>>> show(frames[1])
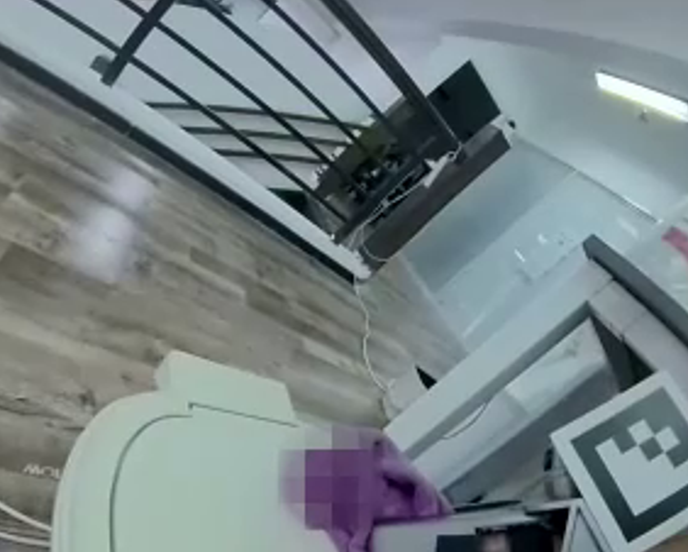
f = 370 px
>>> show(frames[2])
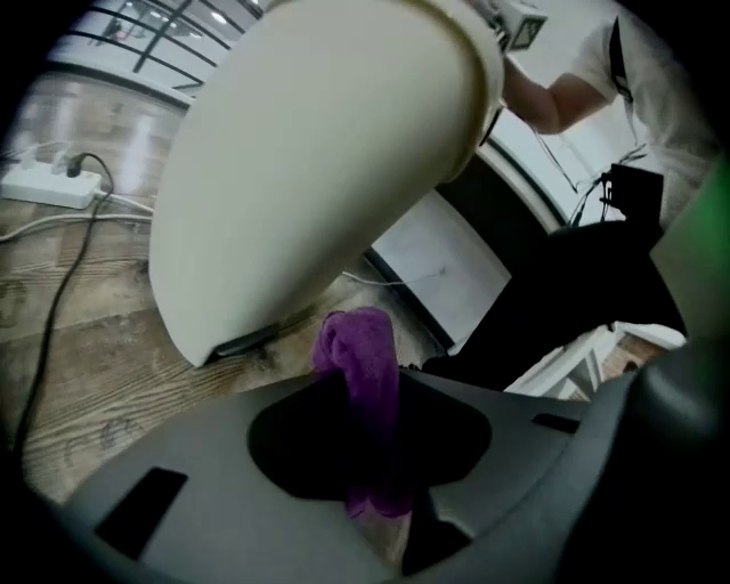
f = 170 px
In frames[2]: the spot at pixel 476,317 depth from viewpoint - 1.1 m
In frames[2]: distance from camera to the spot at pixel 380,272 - 1.3 m
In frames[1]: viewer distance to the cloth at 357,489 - 0.2 m
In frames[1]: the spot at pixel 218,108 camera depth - 3.0 m
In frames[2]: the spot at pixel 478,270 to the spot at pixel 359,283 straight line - 0.9 m
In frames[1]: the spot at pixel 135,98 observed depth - 1.7 m
